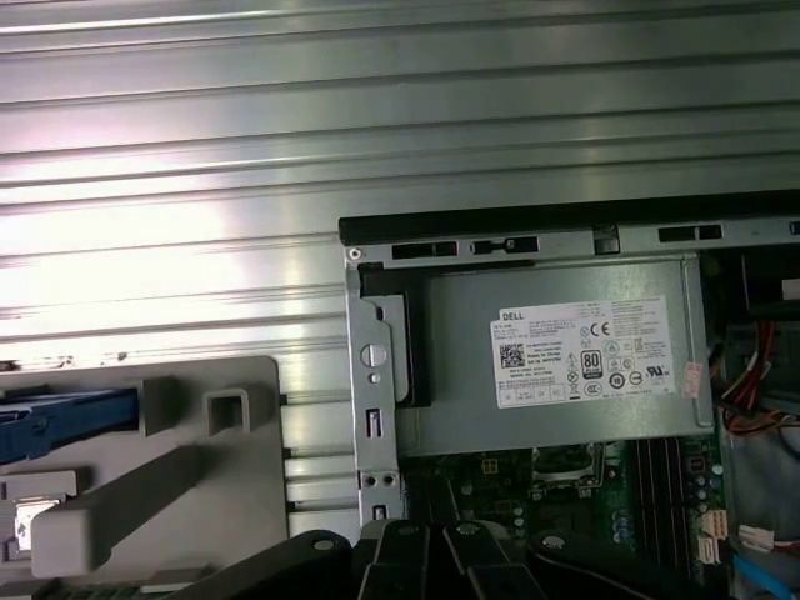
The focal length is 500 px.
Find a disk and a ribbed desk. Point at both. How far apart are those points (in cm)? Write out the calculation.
Disk: pixel (61, 419), depth ≈ 25.5 cm
Ribbed desk: pixel (375, 150), depth ≈ 37.8 cm
Gap in the image plane ≈ 23.8 cm
Depth gap = 37.8 − 25.5 = 12.3 cm
Distance = √(gap in the image plane² + depth gap²) = √(23.8² + 12.3²) = 26.8 cm
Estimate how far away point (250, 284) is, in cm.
37.3
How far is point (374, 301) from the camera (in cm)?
19.9
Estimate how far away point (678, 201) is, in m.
0.20
